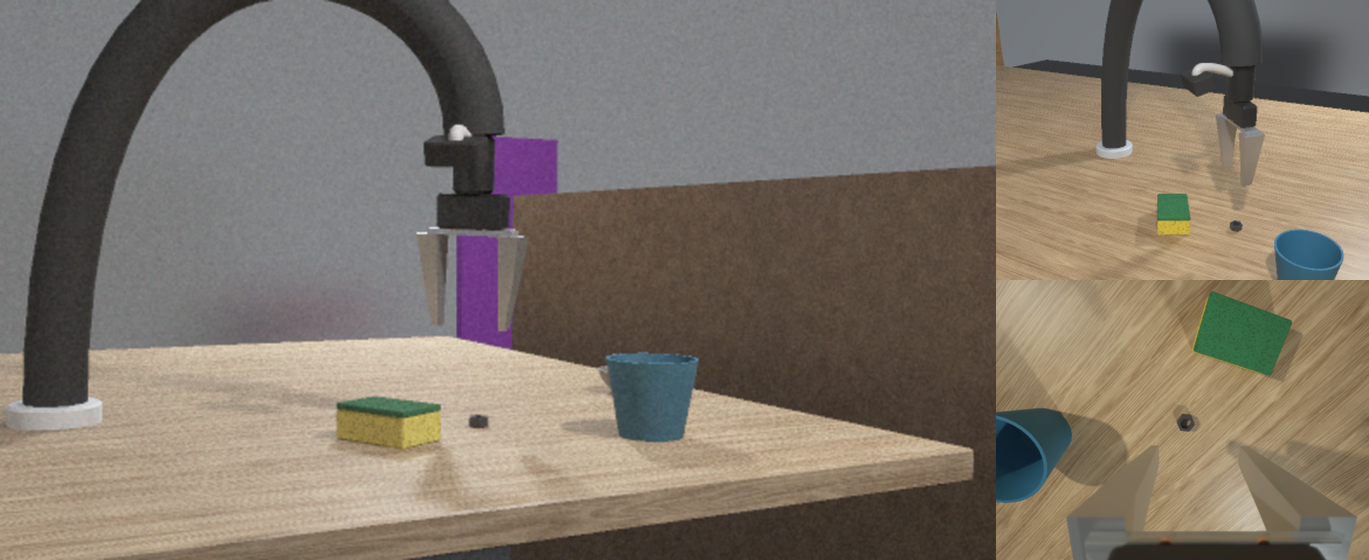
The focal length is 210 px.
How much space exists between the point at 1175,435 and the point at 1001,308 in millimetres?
229

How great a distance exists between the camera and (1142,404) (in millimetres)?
261

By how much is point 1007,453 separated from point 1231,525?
304 mm

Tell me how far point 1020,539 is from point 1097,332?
31.6 cm

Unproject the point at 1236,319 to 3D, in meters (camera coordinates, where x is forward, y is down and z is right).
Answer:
(0.203, -0.095, 0.052)

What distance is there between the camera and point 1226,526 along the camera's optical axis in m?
0.316

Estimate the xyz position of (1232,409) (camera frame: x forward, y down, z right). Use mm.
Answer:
(264, -13, 62)

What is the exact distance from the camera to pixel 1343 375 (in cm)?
25.2

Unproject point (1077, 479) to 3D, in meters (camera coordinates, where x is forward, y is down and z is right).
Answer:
(0.290, 0.080, -0.141)

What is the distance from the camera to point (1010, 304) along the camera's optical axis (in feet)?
0.752

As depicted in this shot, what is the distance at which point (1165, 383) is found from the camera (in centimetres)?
25.4

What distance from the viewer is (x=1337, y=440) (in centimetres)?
27.8

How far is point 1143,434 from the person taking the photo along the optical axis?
272 mm

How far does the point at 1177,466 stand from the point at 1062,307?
224mm

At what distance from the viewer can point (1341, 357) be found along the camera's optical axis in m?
0.246

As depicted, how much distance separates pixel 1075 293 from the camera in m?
0.226
